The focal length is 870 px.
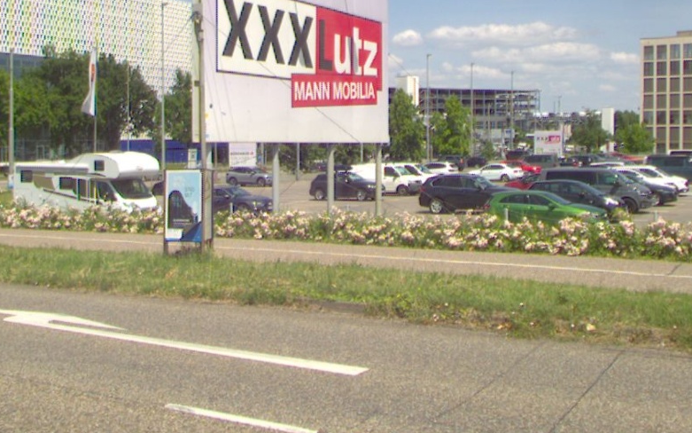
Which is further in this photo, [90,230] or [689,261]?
[90,230]

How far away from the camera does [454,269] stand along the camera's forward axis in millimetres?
11208

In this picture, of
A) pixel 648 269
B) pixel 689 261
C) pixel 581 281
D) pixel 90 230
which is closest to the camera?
pixel 581 281

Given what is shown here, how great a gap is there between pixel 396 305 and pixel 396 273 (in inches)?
54.5

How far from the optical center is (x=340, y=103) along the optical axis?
825 inches

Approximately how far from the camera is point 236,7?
16.9m

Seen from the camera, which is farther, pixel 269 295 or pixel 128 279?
pixel 128 279

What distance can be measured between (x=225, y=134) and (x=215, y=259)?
6546 mm

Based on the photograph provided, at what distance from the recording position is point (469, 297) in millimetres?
8589

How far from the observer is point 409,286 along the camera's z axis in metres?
9.22

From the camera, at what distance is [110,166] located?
33407 millimetres

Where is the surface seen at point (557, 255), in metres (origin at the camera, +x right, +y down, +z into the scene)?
(3.04, 0.53, 13.00)

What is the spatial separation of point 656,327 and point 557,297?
1.12 meters

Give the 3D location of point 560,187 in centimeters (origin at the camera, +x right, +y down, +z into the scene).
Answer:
(844, -115, 3551)

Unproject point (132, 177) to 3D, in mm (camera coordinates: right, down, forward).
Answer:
(-8741, -1533, 34848)

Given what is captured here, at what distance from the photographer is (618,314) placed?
7.98 m

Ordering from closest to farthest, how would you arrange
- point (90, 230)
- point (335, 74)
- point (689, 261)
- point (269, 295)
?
point (269, 295)
point (689, 261)
point (90, 230)
point (335, 74)

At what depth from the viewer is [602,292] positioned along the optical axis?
8.93 meters

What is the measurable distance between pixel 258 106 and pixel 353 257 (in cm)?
634

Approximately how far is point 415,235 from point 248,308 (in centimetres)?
544

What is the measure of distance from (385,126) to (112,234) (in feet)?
30.1

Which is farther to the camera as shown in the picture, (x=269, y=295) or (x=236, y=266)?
(x=236, y=266)

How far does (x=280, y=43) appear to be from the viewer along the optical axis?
18393mm
